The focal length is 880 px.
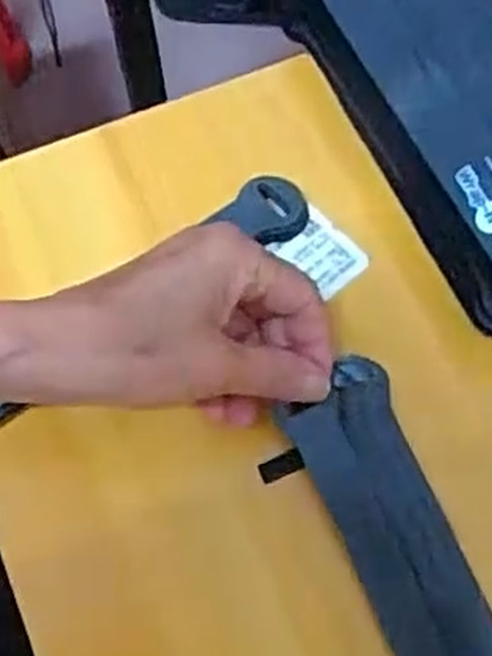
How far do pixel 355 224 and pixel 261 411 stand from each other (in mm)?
103

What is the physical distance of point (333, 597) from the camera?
340 millimetres

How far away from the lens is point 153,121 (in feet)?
1.361

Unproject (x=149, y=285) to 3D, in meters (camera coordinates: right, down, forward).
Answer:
(-0.033, -0.014, 0.304)

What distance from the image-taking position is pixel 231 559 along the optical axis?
34.2 cm

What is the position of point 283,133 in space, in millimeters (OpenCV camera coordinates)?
(18, -89, 411)

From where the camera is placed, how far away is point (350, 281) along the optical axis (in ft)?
1.259

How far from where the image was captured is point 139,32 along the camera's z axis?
1201mm

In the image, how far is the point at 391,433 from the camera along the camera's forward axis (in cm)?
35.0

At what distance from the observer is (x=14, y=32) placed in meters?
1.127

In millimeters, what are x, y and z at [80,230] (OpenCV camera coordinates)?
(-79, -46, 428)

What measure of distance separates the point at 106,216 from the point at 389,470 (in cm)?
18.5

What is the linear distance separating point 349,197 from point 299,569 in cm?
16.7

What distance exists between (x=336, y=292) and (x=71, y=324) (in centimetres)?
13.0

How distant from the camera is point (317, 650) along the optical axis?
1.096 ft

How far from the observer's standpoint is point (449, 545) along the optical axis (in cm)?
33.7

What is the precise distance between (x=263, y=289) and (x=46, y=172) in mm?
147
